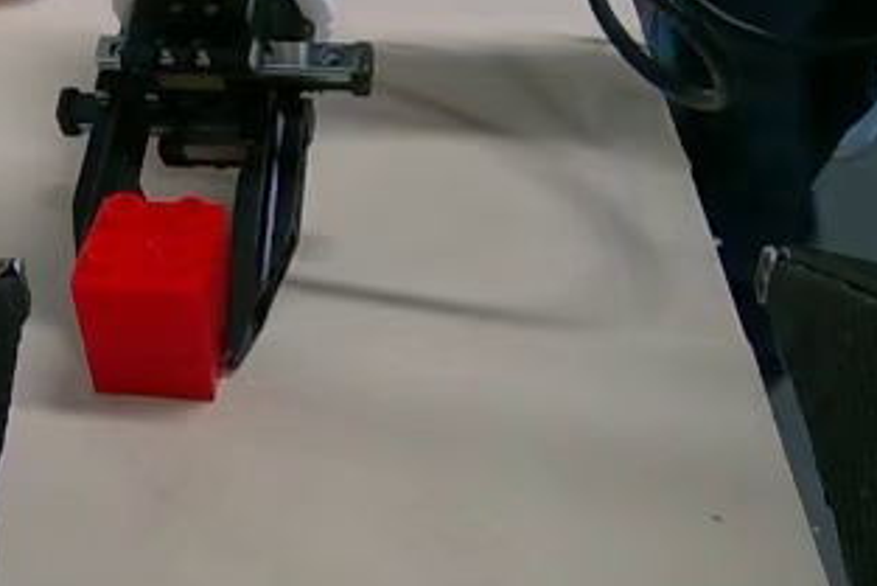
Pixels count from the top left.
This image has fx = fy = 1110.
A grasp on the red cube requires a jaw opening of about 1.4 in.
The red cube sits 9.9 in from the camera.
